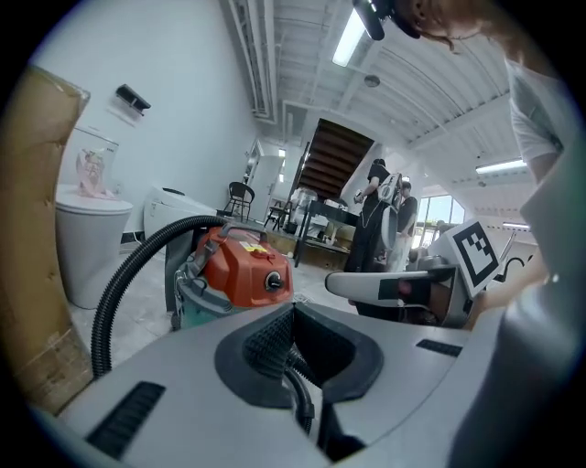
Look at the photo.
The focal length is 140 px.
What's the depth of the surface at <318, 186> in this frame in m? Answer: 3.82 metres.
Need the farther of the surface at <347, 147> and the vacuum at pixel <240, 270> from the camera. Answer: The surface at <347, 147>.
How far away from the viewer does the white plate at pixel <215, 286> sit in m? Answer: Not in view.
